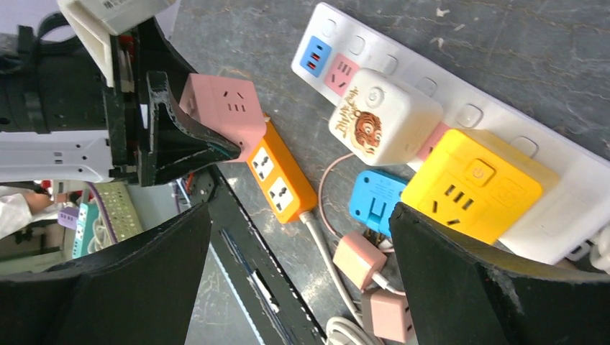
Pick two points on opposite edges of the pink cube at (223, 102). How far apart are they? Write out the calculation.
Physical span ≈ 7.7 cm
Edge pixels: (197, 74), (259, 141)
Apparent span = √((259 − 197)² + (141 − 74)²) = 91 px
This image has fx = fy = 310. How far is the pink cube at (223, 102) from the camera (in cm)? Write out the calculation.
Depth = focal length × physical span / apparent span = 310 × 7.7 / 91 = 26.2 cm
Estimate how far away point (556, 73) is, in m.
0.22
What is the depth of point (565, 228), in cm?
19.5
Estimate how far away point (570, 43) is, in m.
0.21
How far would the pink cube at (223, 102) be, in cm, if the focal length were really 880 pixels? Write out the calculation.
Depth = focal length × physical span / apparent span = 880 × 7.7 / 91 = 74.5 cm
